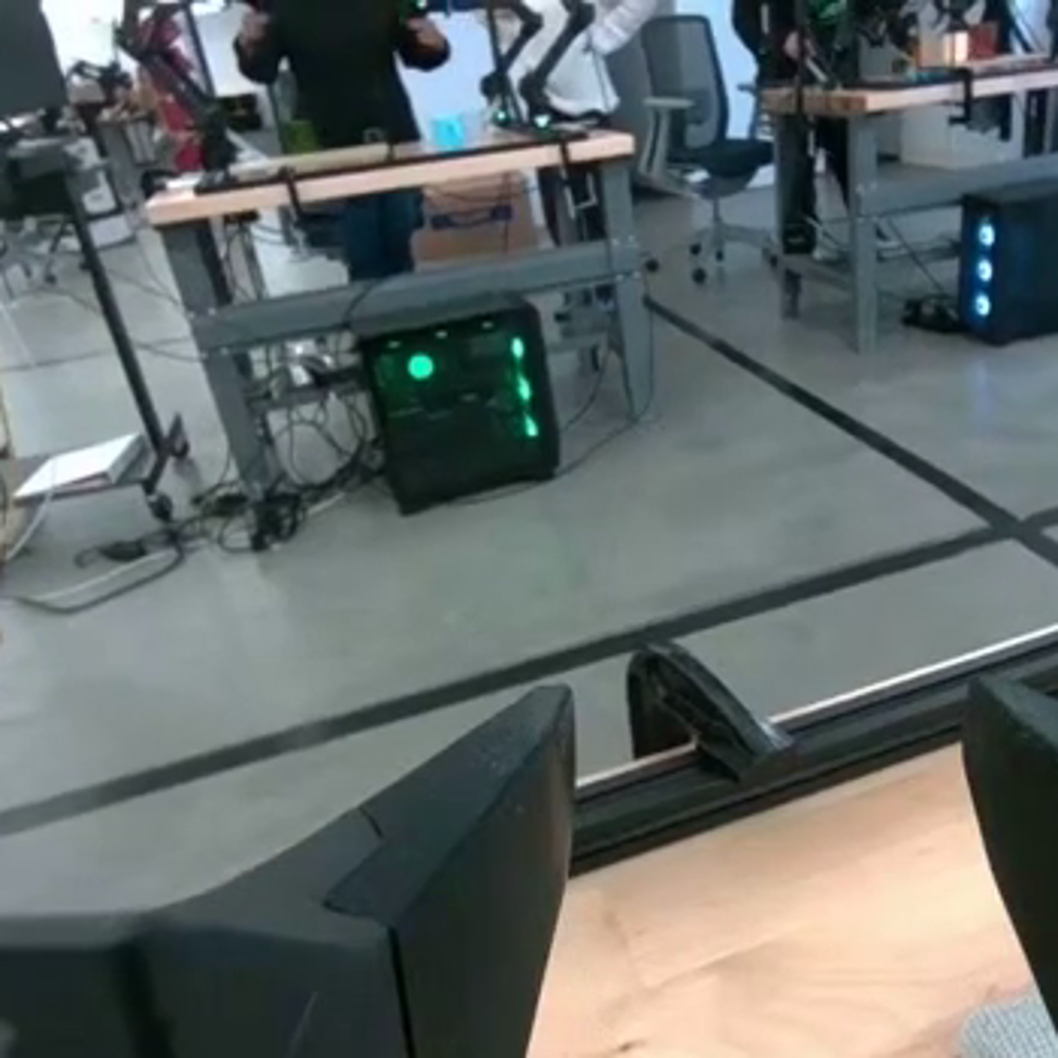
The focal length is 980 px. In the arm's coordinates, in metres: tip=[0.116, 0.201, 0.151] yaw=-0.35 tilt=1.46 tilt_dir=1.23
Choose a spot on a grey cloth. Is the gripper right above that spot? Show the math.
Grey cloth: at (1011, 1044)
Spot straight below the gripper: below the image
Gap right in the image ~ 0.063 m
Gap up in the image ~ 0.073 m
Image right, in the arm's axes = (cos(yaw), sin(yaw)) = (cos(-0.35), sin(-0.35)) = (0.939, -0.343)
Image up, in the arm's axes = (-sin(yaw), cos(yaw)) = (0.343, 0.939)
Move = gap right * image right + gap up * image up = 0.063 * (0.939, -0.343) + 0.073 * (0.343, 0.939) = (0.084, 0.047) m
Target = tip + move = (0.116, 0.201) + (0.084, 0.047) = (0.200, 0.248) m
Distance to move = sqrt(0.084**2 + 0.047**2) = 0.096 m
Lined up (within 0.02 m)? 0.096 >= 0.02, so no
